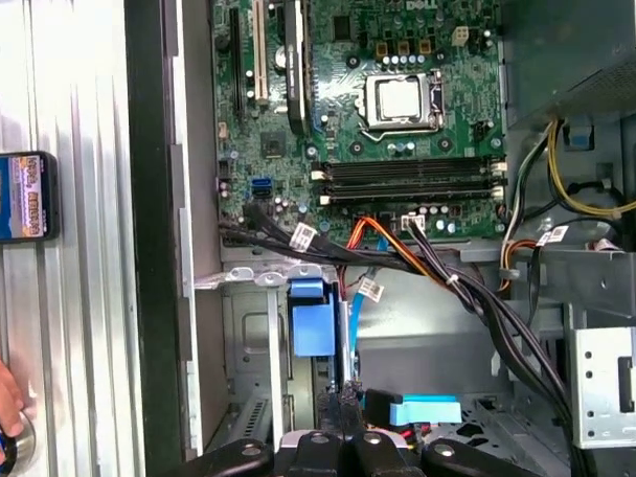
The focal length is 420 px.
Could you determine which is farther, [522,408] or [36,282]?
[36,282]

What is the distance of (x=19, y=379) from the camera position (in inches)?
14.64

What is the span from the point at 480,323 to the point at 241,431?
0.224m

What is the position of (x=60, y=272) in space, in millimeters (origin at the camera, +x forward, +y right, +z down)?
(374, -237, 31)

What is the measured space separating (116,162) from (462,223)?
31.3cm

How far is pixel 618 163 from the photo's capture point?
0.361 meters

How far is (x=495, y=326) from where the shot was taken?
26.6 cm

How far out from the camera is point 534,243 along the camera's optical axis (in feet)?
1.048

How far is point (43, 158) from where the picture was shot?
0.361 m

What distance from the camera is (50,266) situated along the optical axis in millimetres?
374

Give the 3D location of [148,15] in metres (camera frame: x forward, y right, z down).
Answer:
(0.199, -0.082, -0.108)

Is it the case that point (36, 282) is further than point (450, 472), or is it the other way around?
point (36, 282)

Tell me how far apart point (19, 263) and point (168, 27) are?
0.959 ft

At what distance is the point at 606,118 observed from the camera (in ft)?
1.140

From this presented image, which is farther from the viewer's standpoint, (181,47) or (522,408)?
(522,408)

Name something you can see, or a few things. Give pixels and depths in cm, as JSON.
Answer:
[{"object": "phone", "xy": [20, 196], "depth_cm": 36.1}]

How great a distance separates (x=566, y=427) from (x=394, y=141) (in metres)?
0.238

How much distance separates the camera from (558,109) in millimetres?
312
